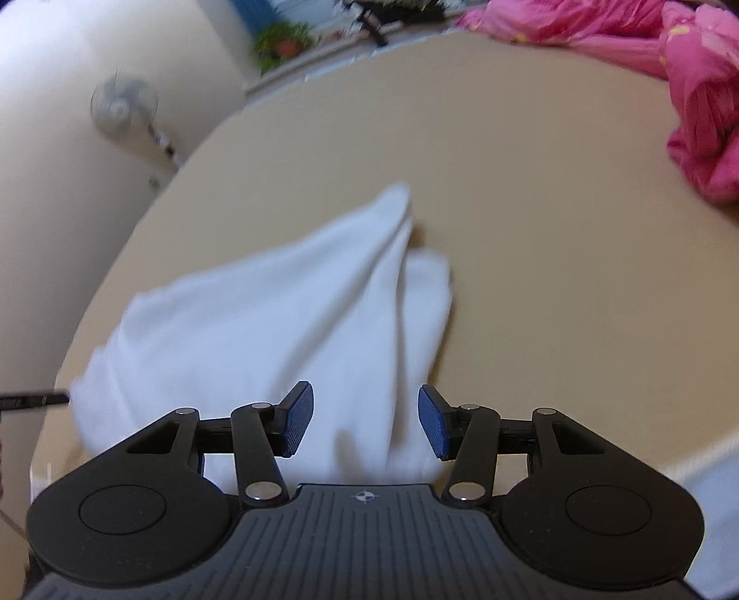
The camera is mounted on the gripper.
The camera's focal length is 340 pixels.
In camera coordinates, the fan located at 123,104 has a depth of 1.297 metres.
In this photo, of the surface at 585,193 and the surface at 400,583, the one closer to the camera is the surface at 400,583.
The camera sees the surface at 448,93 at a depth of 0.579 metres.
The surface at 613,538 appears at a camera distance of 0.039 metres.
